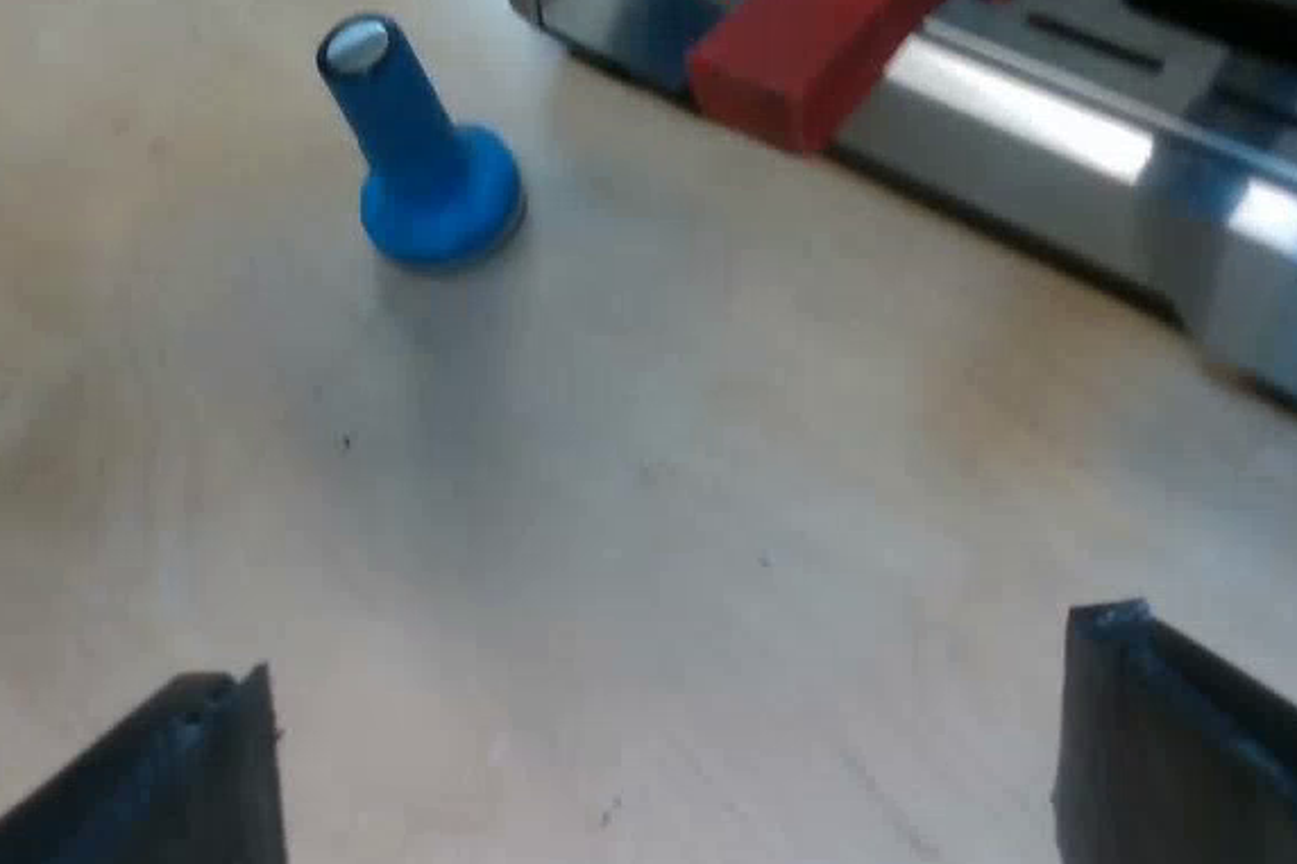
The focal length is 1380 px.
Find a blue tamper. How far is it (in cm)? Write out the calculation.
Pixel: (413, 148)
Edges: (389, 20), (460, 263)
Size in the image = sqrt((460 - 389)^2 + (263 - 20)^2) = 253 px
Physical size: about 7.3 cm
Distance from the camera = focal length * physical size / size in the image = 1380 * 7.3 / 253 = 39.8 cm
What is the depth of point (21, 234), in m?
0.475
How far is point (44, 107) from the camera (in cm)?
50.6
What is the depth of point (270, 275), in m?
0.438
